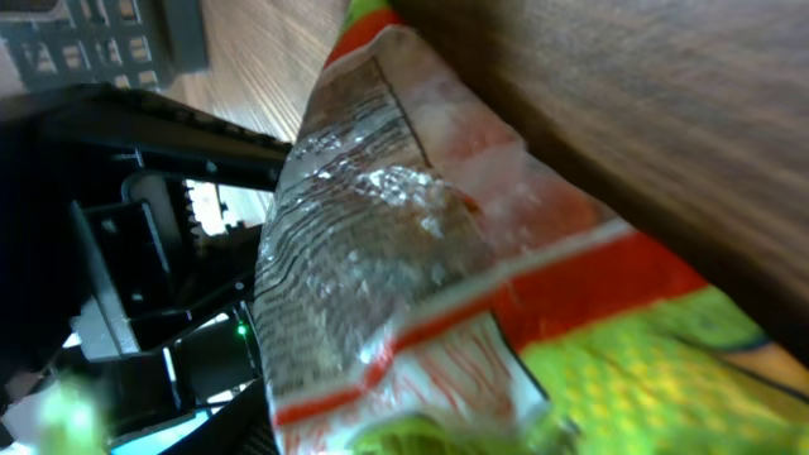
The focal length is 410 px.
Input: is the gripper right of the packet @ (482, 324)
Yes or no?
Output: no
